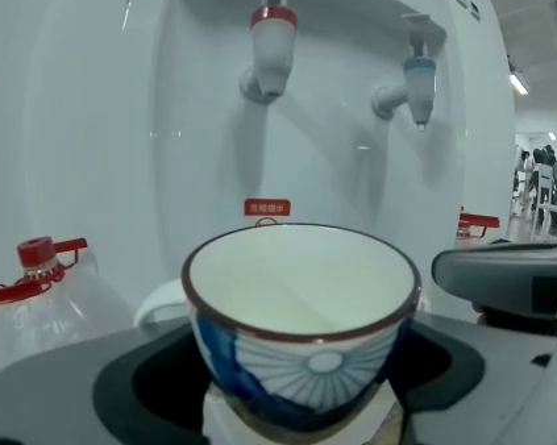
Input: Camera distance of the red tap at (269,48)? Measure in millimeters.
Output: The red tap at (269,48) sits about 71 millimeters away.
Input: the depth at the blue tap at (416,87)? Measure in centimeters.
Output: About 9.7 centimeters from the camera.
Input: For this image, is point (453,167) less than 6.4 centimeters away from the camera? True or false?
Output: false
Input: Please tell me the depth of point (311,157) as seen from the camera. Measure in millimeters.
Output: The depth is 134 millimeters.
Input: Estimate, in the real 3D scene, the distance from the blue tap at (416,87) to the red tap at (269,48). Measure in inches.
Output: roughly 4.0 inches
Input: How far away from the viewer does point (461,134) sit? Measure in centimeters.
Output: Close to 14.4 centimeters.
